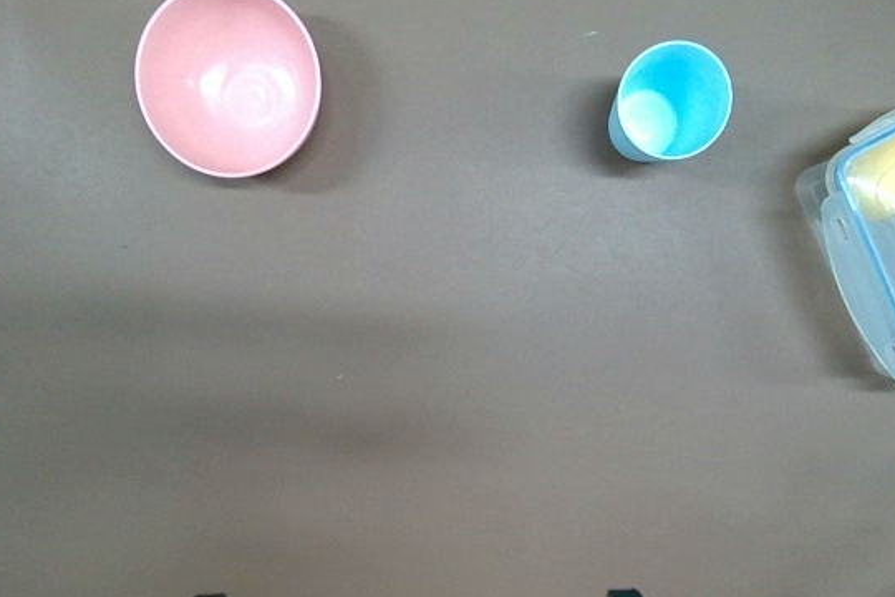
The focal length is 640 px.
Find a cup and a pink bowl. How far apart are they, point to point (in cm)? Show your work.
Cup: pixel (670, 110), depth ≈ 50.4 cm
Pink bowl: pixel (229, 80), depth ≈ 50.7 cm
Difference in the image plane ≈ 35.1 cm
Depth difference = 50.7 − 50.4 = 0.3 cm
Straight-line distance = √(difference in the image plane² + depth difference²) = √(35.1² + 0.3²) = 35.1 cm
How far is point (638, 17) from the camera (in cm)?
50.1
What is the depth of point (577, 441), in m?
0.558
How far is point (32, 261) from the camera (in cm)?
54.5
